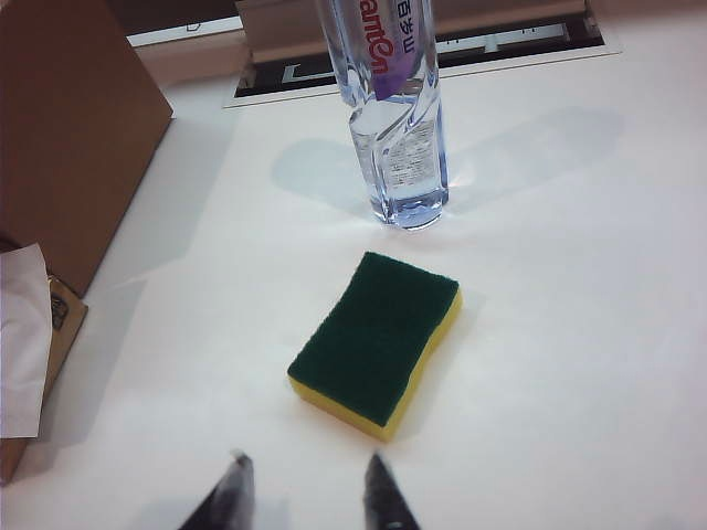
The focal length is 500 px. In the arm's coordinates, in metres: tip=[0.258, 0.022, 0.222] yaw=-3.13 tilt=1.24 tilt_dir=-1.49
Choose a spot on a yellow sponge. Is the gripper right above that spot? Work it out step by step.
Yellow sponge: pixel (377, 336)
Where the gripper would land: below the image
Gap right in the image ≈ -0.019 m
Gap up in the image ≈ 0.128 m
Image right, in the arm's axes = (cos(yaw), sin(yaw)) = (cos(-3.13), sin(-3.13)) = (-1.000, -0.012)
Image up, in the arm's axes = (-sin(yaw), cos(yaw)) = (0.012, -1.000)
Move = gap right × image right + gap up × image up = -0.019 × (-1.000, -0.012) + 0.128 × (0.012, -1.000) = (0.021, -0.128) m
Goal = tip + move = (0.258, 0.022) + (0.021, -0.128) = (0.279, -0.106) m
Length of the move = √(0.021² + (-0.128)²) = 0.130 m
Lined up (within 0.02 m)? 0.130 ≥ 0.02, so no
